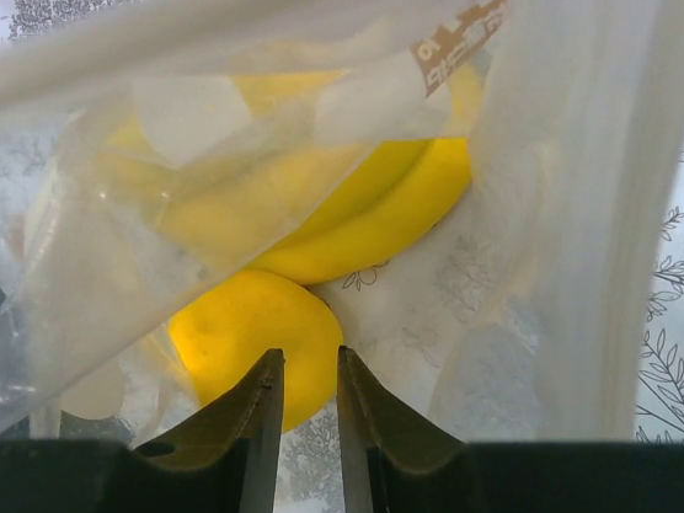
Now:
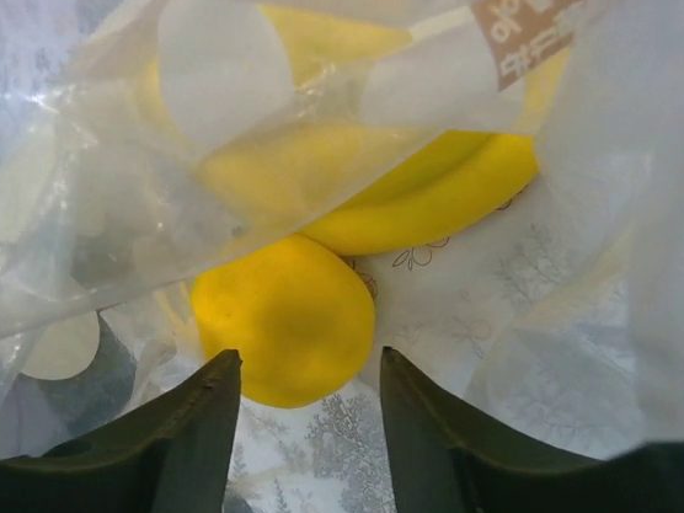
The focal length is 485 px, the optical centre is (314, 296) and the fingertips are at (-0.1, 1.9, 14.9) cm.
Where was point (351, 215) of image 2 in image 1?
[307, 244]
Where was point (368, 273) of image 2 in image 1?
[325, 298]
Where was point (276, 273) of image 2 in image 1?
[245, 307]
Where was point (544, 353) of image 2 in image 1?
[485, 352]
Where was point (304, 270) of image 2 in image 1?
[270, 300]
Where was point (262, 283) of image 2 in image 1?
[233, 318]
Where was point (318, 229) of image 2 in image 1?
[278, 262]
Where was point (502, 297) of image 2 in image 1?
[442, 305]
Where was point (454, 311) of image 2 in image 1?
[403, 323]
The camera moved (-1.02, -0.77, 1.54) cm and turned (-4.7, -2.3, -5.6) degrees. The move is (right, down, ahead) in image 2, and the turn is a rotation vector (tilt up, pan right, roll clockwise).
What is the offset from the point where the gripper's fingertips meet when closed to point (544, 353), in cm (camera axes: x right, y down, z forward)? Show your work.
Match in image 1: (485, 352)
Lens distortion: small
With the camera's turn undone = (485, 352) rotated by (4.7, 2.3, 5.6) degrees = (501, 330)
Shift in x = 501 - 544 = -43 px
Pixels from centre = 501 - 314 = 187 px
Depth = (focal length · move right - pixels from centre · move ahead) / shift = (485 · (-1.02) - 187 · 1.54) / (-43) = (-494.7 - 287.98) / (-43) = -782.68 / (-43) = 18.2 cm
Right of the camera = (x - centre x) · depth / focal length = (544 - 314) · 18.2 / 485 = 8.6 cm
Down from the camera = (y - centre y) · depth / focal length = (353 - 296) · 18.2 / 485 = 2.1 cm
From the fingertips = (right, down, depth) - fingertips = (8.6, 2.1, 18.2) - (-0.1, 1.9, 14.9) = (8.7, 0.2, 3.3) cm
Would closing now pinch that exact spot? no
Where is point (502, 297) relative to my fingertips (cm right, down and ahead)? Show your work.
Match in image 1: (442, 305)
Lens distortion: small
With the camera's turn undone = (442, 305) rotated by (4.7, 2.3, 5.6) degrees = (464, 279)
Shift in x = 464 - 502 = -38 px
Pixels from centre = 464 - 314 = 150 px
Depth = (focal length · move right - pixels from centre · move ahead) / shift = (485 · (-1.02) - 150 · 1.54) / (-38) = (-494.7 - 231) / (-38) = -725.7 / (-38) = 19.1 cm
Right of the camera = (x - centre x) · depth / focal length = (502 - 314) · 19.1 / 485 = 7.4 cm
Down from the camera = (y - centre y) · depth / focal length = (297 - 296) · 19.1 / 485 = 0.0 cm
From the fingertips = (right, down, depth) - fingertips = (7.4, 0.0, 19.1) - (-0.1, 1.9, 14.9) = (7.5, -1.9, 4.2) cm
Would closing now pinch that exact spot? no
